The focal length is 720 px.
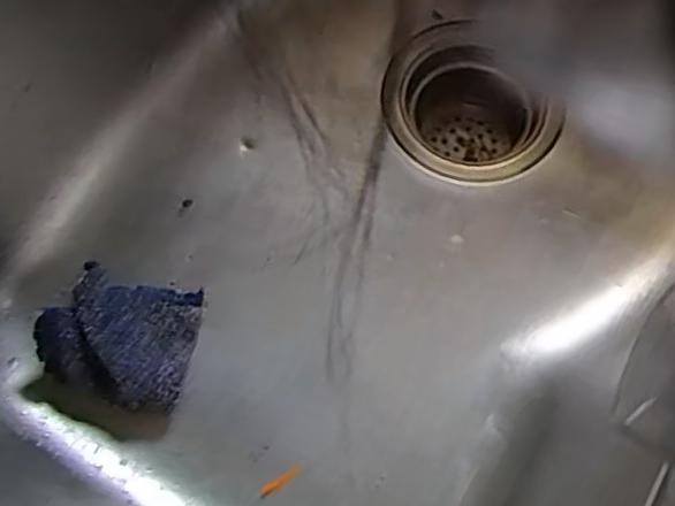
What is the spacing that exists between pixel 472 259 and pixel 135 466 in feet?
0.686

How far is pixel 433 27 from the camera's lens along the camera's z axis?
1.486ft

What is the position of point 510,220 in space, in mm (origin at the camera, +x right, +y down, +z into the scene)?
(99, -19, 412)

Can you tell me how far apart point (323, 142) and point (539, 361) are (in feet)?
0.576

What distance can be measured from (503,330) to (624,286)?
6.7 cm

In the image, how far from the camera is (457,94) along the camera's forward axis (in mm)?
496

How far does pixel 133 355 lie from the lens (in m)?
0.364

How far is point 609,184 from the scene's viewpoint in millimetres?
411

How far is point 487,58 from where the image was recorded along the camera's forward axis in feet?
1.484

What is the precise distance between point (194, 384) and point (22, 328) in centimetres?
9.3

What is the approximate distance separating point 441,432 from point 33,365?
0.695 ft

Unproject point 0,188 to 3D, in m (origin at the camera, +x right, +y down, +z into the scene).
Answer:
(-0.161, -0.031, 0.345)

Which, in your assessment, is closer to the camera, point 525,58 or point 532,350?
point 532,350

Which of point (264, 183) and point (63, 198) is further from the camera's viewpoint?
point (264, 183)

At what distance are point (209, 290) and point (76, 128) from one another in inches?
4.26

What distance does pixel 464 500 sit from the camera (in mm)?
344

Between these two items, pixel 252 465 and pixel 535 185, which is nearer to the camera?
pixel 252 465

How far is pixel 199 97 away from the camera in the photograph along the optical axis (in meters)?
0.421

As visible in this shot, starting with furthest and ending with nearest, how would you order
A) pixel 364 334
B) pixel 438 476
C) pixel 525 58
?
pixel 525 58
pixel 364 334
pixel 438 476

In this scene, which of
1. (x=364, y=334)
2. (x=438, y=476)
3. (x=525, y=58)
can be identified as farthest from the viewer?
(x=525, y=58)

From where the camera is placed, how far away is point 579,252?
0.399 meters

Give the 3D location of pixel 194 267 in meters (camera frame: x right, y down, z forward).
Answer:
(-0.079, 0.008, 0.398)

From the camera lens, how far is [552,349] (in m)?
0.376
